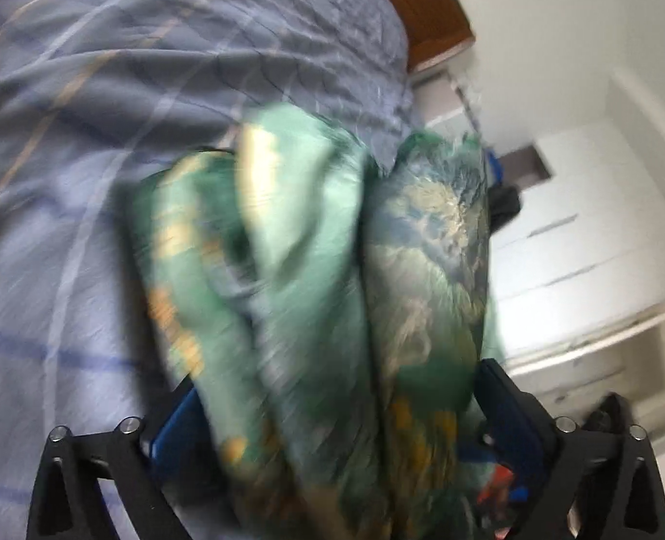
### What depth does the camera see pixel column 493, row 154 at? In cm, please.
233.3 cm.

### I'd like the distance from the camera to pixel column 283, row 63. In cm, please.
25.0 cm.

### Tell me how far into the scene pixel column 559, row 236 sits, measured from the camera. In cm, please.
191.6 cm.

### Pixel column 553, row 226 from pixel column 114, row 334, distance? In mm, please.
2698 mm.

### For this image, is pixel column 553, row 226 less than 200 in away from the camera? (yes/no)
Yes.

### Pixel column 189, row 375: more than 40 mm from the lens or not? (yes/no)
Yes.

